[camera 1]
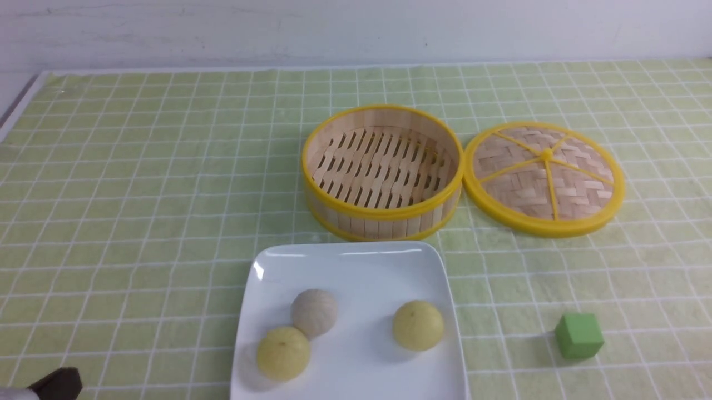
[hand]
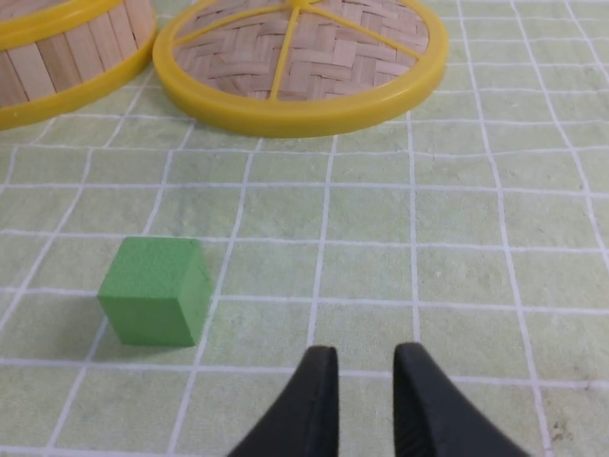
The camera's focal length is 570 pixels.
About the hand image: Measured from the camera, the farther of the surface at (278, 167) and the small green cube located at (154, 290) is the surface at (278, 167).
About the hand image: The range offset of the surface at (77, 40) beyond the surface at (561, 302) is 13 cm.
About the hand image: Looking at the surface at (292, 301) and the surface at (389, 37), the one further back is the surface at (389, 37).
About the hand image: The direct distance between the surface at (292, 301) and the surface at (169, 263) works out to 6 cm.
